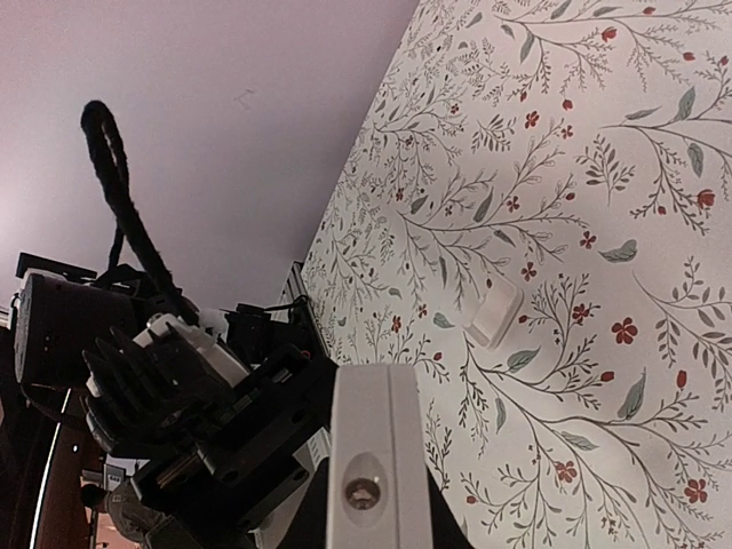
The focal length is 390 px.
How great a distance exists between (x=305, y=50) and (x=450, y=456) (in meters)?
0.645

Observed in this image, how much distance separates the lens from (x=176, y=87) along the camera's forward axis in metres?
0.564

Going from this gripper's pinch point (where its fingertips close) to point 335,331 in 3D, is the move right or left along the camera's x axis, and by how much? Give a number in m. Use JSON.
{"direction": "left", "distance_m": 0.048}

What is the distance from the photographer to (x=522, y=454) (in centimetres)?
24.1

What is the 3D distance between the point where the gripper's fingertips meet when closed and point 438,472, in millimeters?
252

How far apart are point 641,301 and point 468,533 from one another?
217 mm

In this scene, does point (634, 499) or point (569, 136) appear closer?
point (634, 499)

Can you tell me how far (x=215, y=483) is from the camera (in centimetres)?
15.2

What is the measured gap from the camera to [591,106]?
24.5 cm

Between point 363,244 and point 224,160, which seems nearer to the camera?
point 363,244

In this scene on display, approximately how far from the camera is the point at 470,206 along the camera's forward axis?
0.355m

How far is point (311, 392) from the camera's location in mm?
154

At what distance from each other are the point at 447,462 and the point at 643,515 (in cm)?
17.5

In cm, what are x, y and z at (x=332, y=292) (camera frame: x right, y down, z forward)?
(-5.5, 2.9, 59.5)

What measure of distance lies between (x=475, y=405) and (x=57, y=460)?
5504 mm

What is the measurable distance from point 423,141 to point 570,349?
1.042 ft

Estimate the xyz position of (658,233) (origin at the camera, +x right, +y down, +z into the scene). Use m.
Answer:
(0.174, -0.024, 0.189)

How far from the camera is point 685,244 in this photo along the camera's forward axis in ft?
0.562

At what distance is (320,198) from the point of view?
2.475 ft

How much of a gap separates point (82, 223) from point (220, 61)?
40.6cm

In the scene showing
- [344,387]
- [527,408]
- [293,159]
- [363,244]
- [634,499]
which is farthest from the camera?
[293,159]

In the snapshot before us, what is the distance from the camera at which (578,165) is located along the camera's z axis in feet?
0.826

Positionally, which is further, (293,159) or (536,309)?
(293,159)

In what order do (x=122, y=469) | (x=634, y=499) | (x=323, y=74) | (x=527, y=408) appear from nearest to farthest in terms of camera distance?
(x=634, y=499) → (x=527, y=408) → (x=323, y=74) → (x=122, y=469)

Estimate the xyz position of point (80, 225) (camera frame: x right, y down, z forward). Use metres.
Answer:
(-0.562, -0.093, 0.617)

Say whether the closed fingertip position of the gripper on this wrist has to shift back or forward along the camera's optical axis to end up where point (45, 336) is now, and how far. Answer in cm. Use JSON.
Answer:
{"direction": "forward", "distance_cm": 4.2}

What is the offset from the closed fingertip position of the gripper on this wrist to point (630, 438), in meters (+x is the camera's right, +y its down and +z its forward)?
(0.150, 0.042, 0.082)
